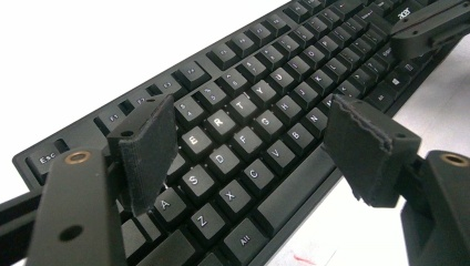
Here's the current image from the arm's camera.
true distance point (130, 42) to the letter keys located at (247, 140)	12.8 centimeters
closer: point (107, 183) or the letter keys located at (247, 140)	point (107, 183)
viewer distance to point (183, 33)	20.4 centimeters
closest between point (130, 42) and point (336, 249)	point (336, 249)
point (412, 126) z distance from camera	19.2 centimeters
